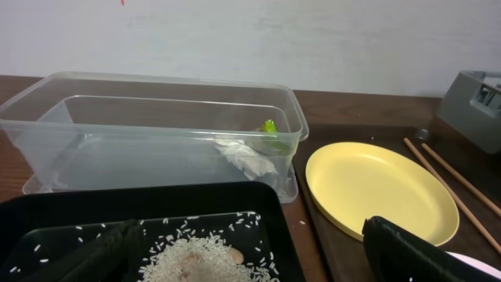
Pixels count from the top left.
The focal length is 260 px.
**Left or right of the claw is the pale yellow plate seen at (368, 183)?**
right

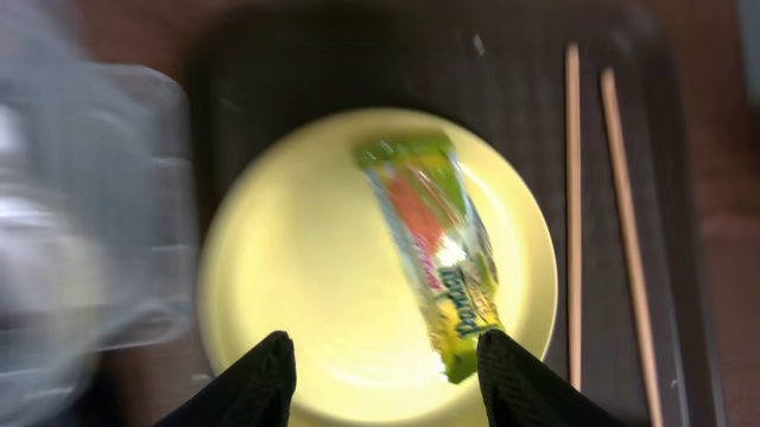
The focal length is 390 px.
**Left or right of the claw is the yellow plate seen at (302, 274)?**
left

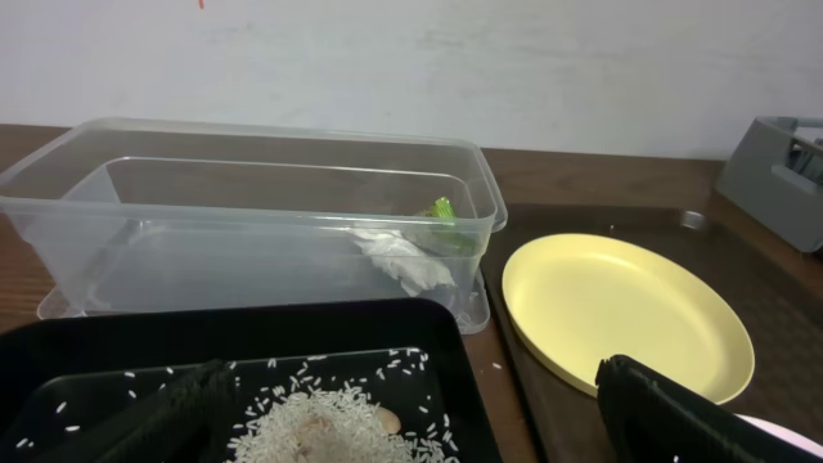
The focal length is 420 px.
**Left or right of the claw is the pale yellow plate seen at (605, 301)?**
right

